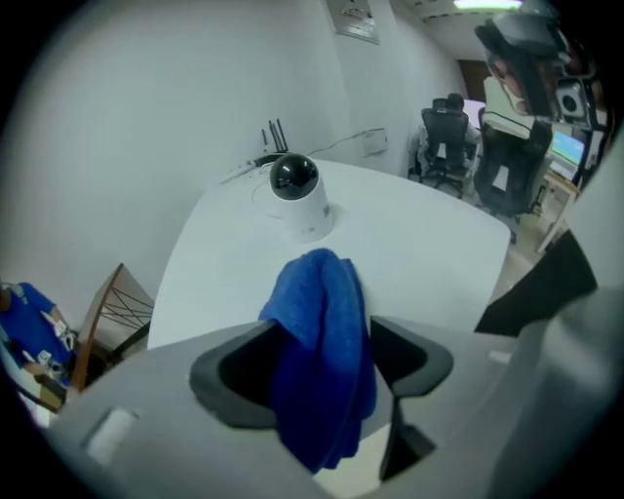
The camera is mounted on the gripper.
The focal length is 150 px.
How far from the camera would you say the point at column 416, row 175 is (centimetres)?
Around 179.3 centimetres.
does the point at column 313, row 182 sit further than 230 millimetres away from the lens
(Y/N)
N
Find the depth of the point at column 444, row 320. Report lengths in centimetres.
Roughly 10.2 centimetres from the viewpoint.
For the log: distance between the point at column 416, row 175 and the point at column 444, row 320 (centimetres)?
Close to 242.1 centimetres.
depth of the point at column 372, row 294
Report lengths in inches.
5.5 inches from the camera.
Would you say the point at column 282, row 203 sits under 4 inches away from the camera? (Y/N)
N
